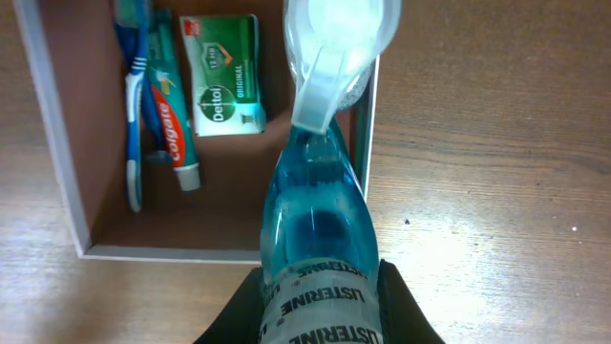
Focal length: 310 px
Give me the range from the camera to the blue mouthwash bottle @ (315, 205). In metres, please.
0.094
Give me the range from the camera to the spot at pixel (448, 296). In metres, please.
0.335
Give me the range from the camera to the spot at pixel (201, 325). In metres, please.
0.345
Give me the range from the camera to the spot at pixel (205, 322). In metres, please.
0.344
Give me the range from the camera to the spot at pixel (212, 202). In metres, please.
0.294
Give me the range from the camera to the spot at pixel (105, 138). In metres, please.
0.231
